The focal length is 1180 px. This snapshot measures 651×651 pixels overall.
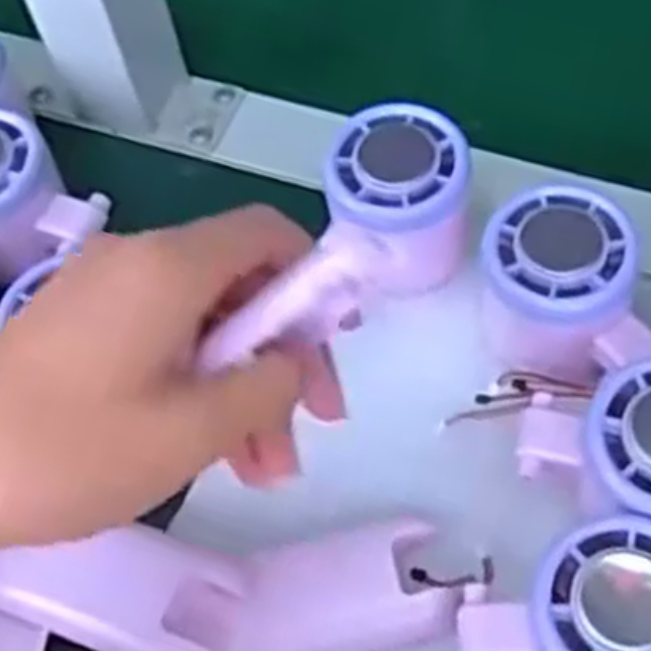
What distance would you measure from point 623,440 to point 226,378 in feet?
0.44

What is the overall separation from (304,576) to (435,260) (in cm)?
12.5

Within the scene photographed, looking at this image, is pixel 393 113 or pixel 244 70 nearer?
pixel 393 113

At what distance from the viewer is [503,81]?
37.57 inches

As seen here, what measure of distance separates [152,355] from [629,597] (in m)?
0.16

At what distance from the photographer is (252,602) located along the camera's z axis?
399 millimetres

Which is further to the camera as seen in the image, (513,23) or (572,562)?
(513,23)

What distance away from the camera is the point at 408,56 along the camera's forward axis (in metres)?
0.94

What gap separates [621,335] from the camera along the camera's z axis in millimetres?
415

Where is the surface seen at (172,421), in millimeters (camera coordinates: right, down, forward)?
(-40, 24, 314)

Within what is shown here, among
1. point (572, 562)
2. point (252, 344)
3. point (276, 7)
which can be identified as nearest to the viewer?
point (252, 344)

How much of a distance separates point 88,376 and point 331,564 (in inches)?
5.45

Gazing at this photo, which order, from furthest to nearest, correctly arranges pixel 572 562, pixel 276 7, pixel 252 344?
pixel 276 7
pixel 572 562
pixel 252 344

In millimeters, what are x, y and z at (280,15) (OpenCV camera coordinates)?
(-34, -238, 893)

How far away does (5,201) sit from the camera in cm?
47.0

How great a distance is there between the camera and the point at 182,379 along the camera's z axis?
31.6 centimetres

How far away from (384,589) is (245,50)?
22.75 inches

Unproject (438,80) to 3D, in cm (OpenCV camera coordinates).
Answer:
(9.2, -20.0, 94.6)

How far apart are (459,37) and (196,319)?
67.3cm

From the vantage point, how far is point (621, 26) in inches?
36.65

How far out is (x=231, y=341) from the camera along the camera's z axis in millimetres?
321

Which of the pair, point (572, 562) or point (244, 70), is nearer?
point (572, 562)

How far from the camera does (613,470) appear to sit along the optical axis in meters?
0.38
